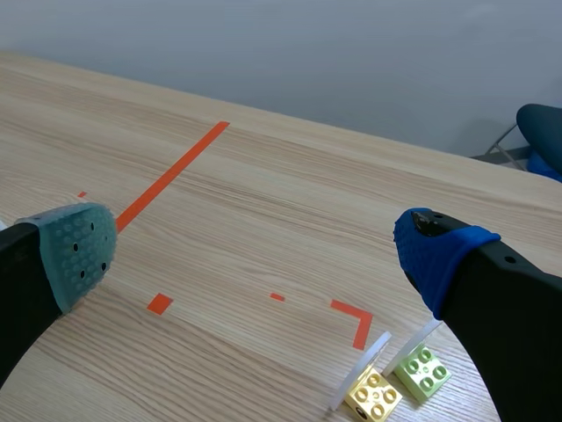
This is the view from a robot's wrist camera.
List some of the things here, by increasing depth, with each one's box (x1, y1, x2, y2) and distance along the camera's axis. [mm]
- yellow toy block: [344, 366, 402, 422], 268 mm
- green toy block: [394, 344, 451, 403], 287 mm
- dark chair: [485, 104, 562, 181], 1179 mm

